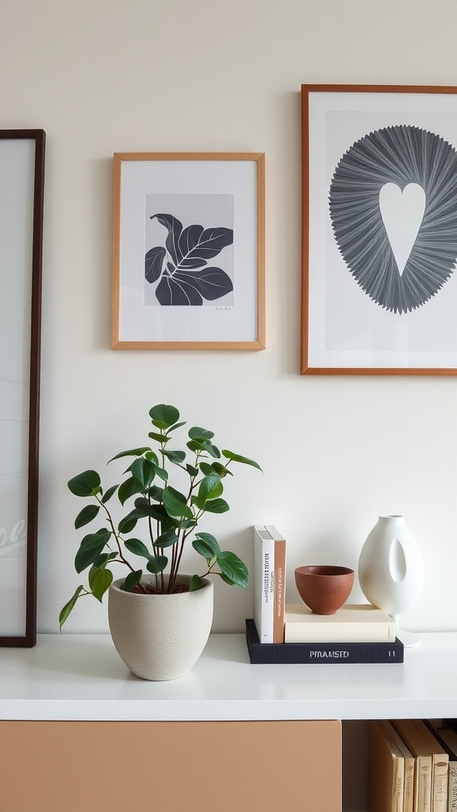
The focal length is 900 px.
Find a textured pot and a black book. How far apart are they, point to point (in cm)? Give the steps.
Textured pot: pixel (160, 629), depth ~ 135.2 cm
Black book: pixel (320, 652), depth ~ 144.7 cm
Difference in the image plane ~ 25.8 cm
Depth difference = 144.7 - 135.2 = 9.5 cm
Total distance = sqrt(difference in the image plane**2 + depth difference**2) = sqrt(25.8**2 + 9.5**2) = 27.5 cm
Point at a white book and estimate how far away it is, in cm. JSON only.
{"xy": [263, 583], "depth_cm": 145.1}
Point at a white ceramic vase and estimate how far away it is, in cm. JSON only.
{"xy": [391, 569], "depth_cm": 151.0}
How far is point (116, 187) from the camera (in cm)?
161.1
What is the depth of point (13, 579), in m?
1.574
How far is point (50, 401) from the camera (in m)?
1.618
